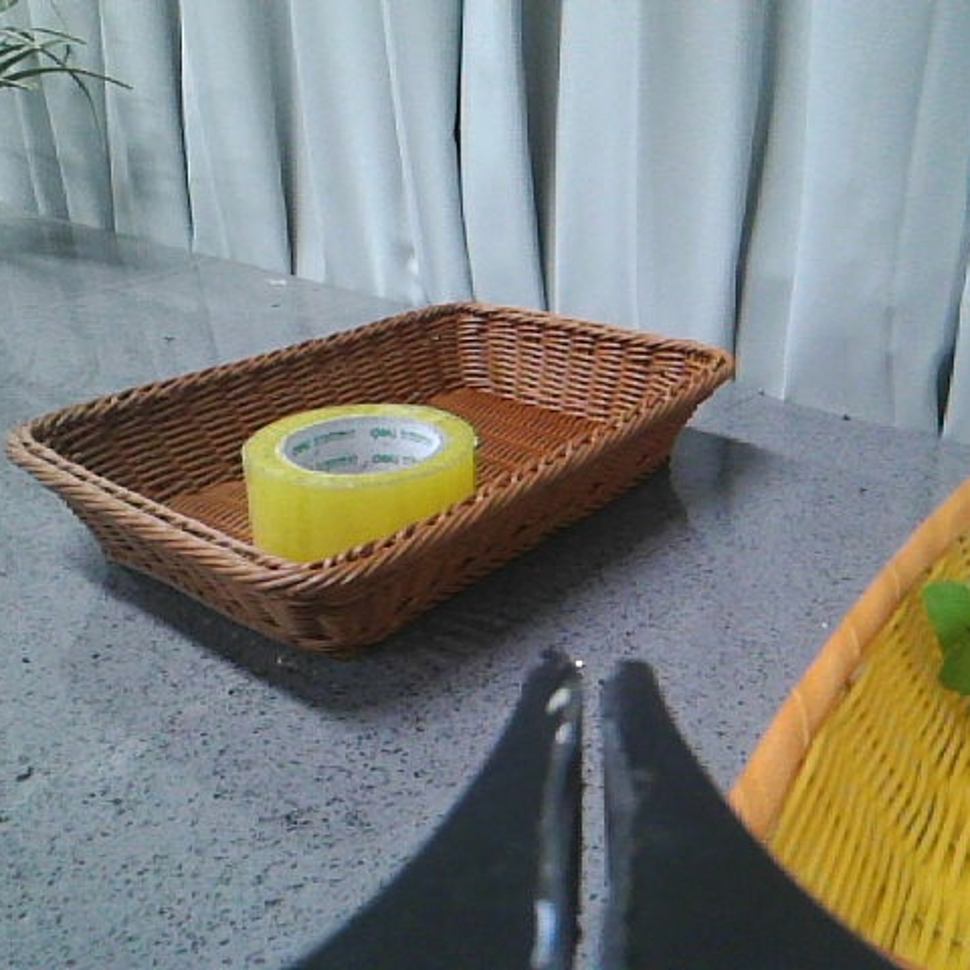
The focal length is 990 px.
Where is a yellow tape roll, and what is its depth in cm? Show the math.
Position in the image: (304, 500)
Opposite edges: (250, 495), (473, 458)
Size in the image = √((473 - 250)² + (495 - 458)²) = 226 px
Real size ≈ 10.3 cm
Distance = focal length · real size / size in the image = 990 · 10.3 / 226 = 45.1 cm
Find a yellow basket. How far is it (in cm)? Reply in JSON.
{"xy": [932, 819], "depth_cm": 32.3}
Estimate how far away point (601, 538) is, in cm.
52.5
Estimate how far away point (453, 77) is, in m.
0.827
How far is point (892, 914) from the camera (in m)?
0.287
